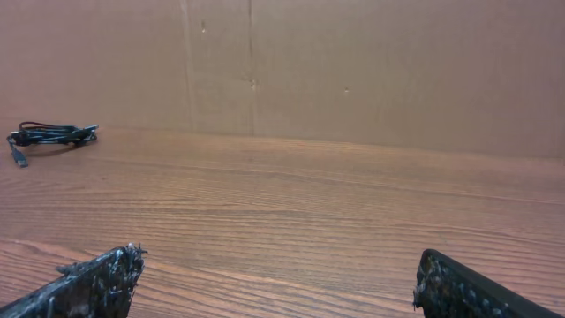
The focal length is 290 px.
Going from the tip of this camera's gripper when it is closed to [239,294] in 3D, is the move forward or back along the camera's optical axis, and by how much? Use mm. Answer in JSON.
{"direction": "forward", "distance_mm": 188}

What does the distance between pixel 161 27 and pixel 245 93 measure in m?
0.216

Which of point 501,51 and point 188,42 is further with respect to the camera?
point 188,42

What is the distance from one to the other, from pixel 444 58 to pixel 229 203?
1.482ft

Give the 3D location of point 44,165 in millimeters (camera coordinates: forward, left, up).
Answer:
(524, 435, -15)

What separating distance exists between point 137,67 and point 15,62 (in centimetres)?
32.2

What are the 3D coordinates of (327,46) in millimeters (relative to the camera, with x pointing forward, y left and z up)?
(540, -89, 210)

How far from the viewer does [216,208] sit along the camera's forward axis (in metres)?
0.408

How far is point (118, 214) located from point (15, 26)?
0.579 meters

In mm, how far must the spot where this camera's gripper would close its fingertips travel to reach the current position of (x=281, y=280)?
223

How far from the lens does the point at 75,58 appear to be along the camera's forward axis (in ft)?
2.119

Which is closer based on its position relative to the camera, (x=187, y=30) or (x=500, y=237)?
(x=500, y=237)

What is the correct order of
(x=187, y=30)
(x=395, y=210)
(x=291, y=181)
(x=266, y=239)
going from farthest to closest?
1. (x=187, y=30)
2. (x=291, y=181)
3. (x=395, y=210)
4. (x=266, y=239)

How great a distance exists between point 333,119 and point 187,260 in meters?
0.396

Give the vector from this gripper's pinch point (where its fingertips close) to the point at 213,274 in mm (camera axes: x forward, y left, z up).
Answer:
(210, 71, -90)

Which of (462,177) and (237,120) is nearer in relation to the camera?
(462,177)

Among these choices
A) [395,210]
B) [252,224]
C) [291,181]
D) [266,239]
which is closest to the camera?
[266,239]

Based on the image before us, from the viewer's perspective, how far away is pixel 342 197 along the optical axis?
1.414 ft

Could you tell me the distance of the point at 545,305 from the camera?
10.74 inches

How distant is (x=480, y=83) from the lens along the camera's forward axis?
0.515 m

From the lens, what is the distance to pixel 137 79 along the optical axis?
2.098 ft

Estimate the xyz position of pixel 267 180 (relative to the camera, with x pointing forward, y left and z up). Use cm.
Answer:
(47.4, 2.0, -3.8)

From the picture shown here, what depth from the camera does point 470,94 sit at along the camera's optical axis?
0.525 meters

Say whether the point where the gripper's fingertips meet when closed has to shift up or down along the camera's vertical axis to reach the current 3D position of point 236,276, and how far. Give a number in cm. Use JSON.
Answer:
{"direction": "down", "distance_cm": 9.1}

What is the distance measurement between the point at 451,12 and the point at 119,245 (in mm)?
614

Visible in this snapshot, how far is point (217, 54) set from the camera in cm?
58.4

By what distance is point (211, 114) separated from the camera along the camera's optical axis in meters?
0.639
